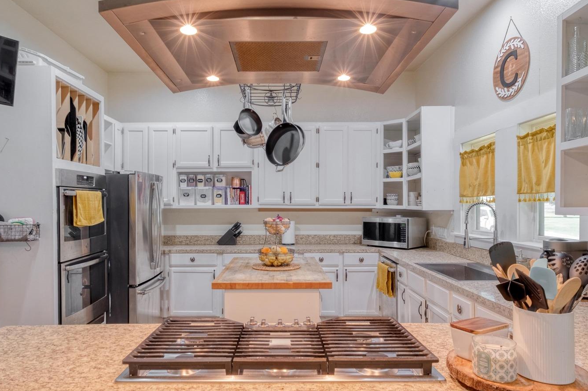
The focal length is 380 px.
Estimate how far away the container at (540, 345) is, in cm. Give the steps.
Opposite edges: (543, 313), (543, 383)
Physical span ~ 18.8 cm
Span in the image = 383 - 313 = 70 px
Depth = focal length * physical span / span in the image = 380 * 18.8 / 70 = 102.1 cm
